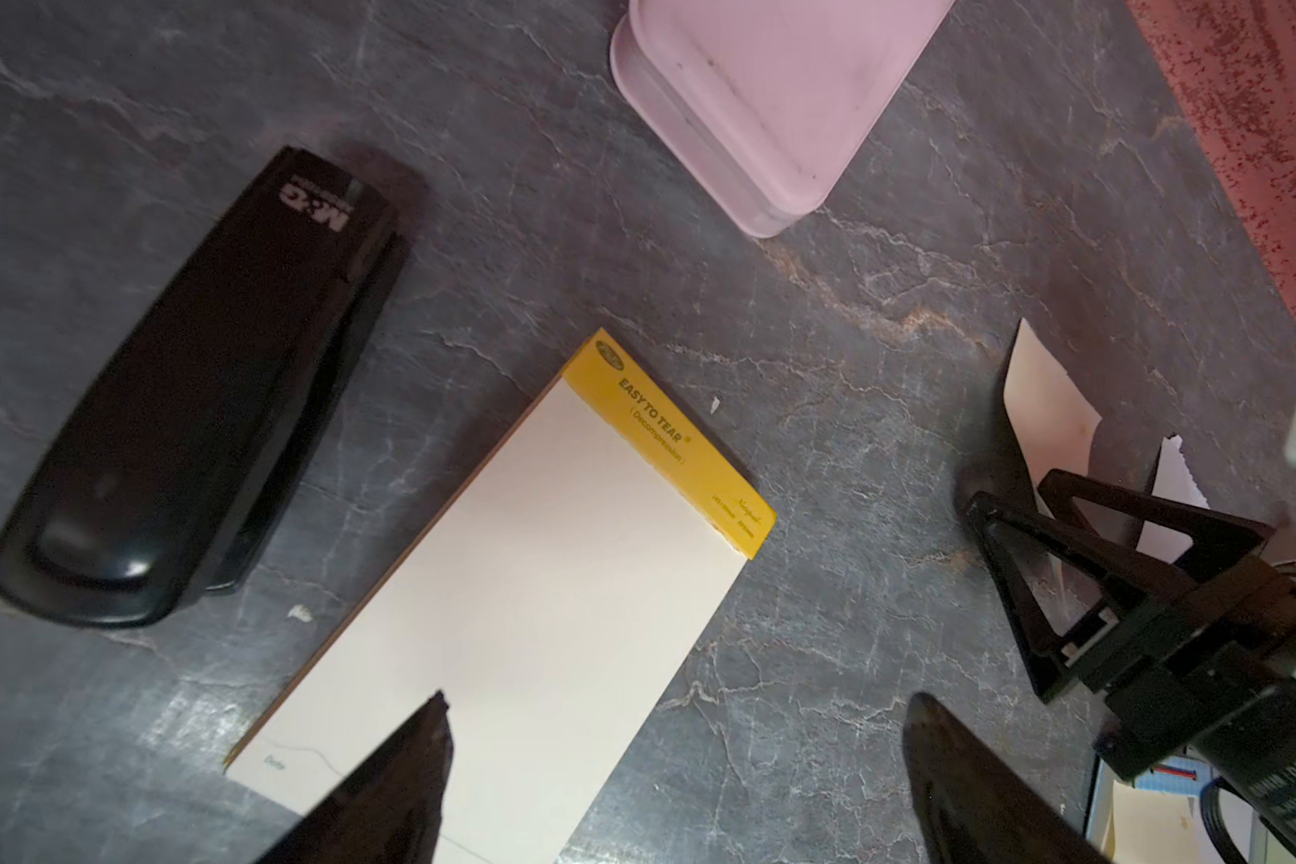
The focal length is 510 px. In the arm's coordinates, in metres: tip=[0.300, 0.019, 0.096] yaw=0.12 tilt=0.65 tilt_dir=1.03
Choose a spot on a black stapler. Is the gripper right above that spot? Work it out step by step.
Black stapler: at (195, 392)
Going straight down, the gripper lands at: (579, 611)
Gap right in the image ≈ -0.085 m
Gap up in the image ≈ 0.059 m
Image right, in the arm's axes = (cos(yaw), sin(yaw)) = (cos(0.12), sin(0.12)) = (0.993, 0.120)
Image up, in the arm's axes = (-sin(yaw), cos(yaw)) = (-0.120, 0.993)
Move = gap right × image right + gap up × image up = -0.085 × (0.993, 0.120) + 0.059 × (-0.120, 0.993) = (-0.091, 0.048) m
Target = tip + move = (0.300, 0.019) + (-0.091, 0.048) = (0.209, 0.067) m
Length of the move = √((-0.091)² + 0.048²) = 0.103 m
Lined up (within 0.02 m)? 0.103 ≥ 0.02, so no
